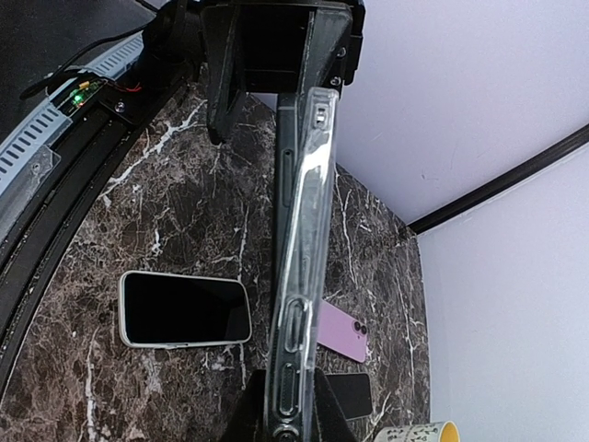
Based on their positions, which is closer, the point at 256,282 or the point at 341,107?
the point at 256,282

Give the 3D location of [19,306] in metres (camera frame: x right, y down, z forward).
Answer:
(-0.234, 0.074, 0.201)

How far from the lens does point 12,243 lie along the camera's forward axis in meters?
0.215

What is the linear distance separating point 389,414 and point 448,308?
33.7 cm

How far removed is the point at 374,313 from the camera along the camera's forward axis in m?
0.542

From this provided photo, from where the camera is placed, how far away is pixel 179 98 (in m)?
0.444

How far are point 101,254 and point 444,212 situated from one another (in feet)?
2.727

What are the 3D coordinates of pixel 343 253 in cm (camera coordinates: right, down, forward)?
(10.3, 5.7, 55.5)

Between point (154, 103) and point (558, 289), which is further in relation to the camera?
point (558, 289)

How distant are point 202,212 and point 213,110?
10.66 inches

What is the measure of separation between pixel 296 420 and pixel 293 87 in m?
0.187

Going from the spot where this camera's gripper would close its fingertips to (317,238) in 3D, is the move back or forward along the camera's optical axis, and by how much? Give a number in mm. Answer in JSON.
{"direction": "back", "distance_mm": 17}

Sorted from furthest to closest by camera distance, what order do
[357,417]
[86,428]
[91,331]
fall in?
1. [357,417]
2. [91,331]
3. [86,428]

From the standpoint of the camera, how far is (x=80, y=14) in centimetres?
36.1

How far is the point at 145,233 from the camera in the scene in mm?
323

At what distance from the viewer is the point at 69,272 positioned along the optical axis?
0.812ft

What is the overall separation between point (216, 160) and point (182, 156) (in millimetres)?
56

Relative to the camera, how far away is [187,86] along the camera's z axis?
467 millimetres

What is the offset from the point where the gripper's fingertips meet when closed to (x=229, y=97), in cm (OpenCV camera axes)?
(-2.8, -11.2, 4.9)

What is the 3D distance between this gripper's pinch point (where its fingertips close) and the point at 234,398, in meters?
0.260

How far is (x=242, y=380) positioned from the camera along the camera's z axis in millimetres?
322

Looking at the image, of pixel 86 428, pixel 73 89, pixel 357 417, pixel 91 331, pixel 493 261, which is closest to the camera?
pixel 86 428

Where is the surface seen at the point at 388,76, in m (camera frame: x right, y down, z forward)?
(0.209, -0.294, 0.572)

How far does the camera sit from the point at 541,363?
1.433 ft

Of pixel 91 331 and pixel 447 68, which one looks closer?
pixel 91 331

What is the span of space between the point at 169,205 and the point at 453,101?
60.1cm

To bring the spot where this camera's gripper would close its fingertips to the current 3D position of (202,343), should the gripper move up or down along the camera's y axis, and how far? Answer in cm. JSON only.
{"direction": "down", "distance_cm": 7.3}
